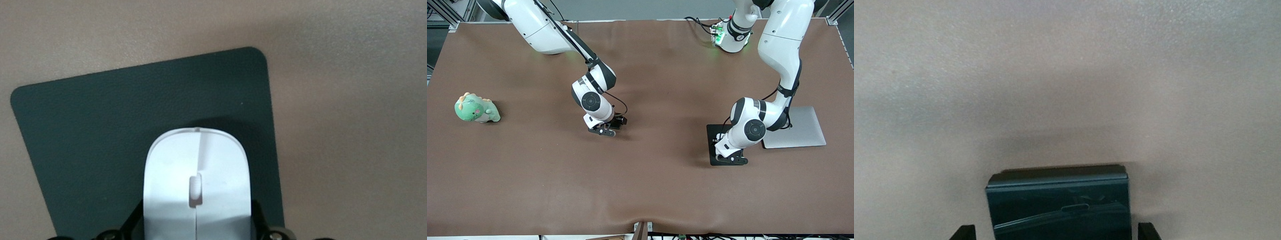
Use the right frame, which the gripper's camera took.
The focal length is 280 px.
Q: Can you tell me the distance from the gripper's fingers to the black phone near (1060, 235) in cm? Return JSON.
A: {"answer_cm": 3.2}
